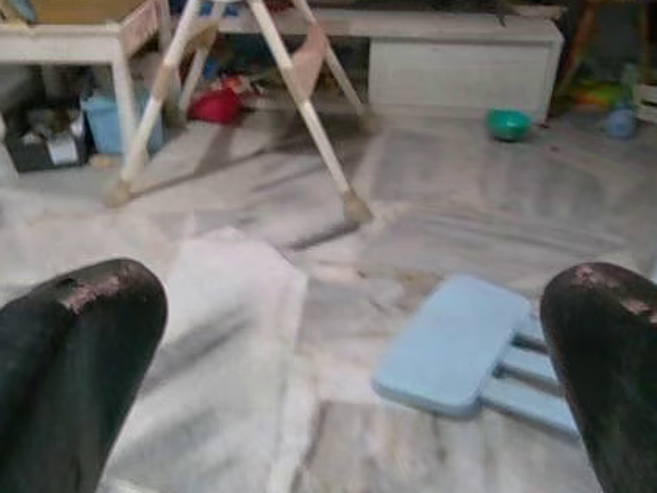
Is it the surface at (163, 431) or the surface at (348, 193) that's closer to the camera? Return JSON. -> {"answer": "surface at (163, 431)"}
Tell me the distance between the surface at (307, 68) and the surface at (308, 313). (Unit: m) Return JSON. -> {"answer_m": 0.58}
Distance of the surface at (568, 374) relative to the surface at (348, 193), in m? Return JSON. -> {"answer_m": 1.42}
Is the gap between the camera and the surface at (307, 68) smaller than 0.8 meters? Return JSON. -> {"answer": false}
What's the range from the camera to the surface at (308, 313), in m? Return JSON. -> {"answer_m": 1.25}
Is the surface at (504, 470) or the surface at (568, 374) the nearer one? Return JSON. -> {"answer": "surface at (568, 374)"}
